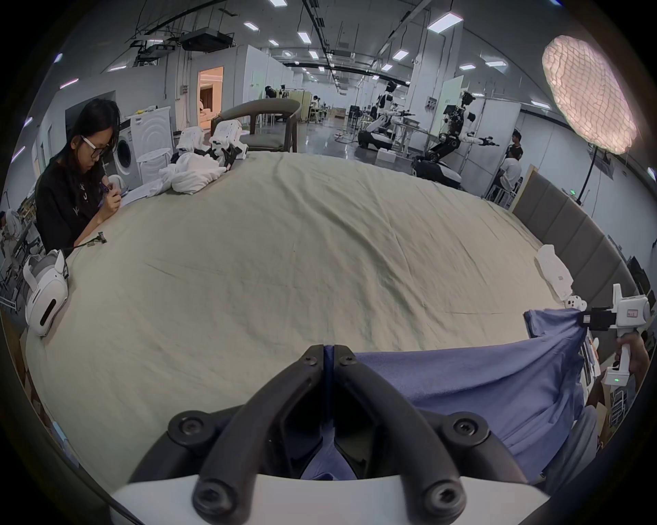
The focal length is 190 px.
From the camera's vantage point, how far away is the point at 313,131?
4.404 metres

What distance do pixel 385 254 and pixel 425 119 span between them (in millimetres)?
5933

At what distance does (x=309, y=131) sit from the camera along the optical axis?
14.269 feet

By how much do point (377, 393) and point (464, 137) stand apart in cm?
287.3

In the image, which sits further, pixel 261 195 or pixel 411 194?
pixel 411 194

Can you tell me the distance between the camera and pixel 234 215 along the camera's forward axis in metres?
0.379

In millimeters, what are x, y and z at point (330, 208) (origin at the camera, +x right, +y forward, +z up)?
(4, 442, 127)

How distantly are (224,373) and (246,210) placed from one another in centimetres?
33.7

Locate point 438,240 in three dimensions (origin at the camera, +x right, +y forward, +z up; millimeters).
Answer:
(271, 427, 56)

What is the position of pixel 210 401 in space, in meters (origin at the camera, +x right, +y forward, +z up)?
(-0.124, 0.144, -0.146)

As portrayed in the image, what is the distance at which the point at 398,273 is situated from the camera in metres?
0.320

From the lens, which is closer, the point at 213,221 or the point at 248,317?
the point at 248,317

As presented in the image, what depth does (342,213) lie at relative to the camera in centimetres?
43.4

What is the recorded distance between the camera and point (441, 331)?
24.7cm

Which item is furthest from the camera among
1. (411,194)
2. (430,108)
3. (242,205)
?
(430,108)

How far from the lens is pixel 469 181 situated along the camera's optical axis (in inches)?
97.46

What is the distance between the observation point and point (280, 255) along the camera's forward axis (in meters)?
0.312

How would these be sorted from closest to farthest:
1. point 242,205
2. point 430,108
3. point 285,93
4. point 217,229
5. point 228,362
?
point 228,362, point 217,229, point 242,205, point 430,108, point 285,93

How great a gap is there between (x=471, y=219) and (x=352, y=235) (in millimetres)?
540

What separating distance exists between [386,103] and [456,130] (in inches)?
66.07

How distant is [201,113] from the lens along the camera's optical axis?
14.409 feet

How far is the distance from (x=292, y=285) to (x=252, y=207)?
0.239 metres

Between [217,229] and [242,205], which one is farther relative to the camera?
[242,205]
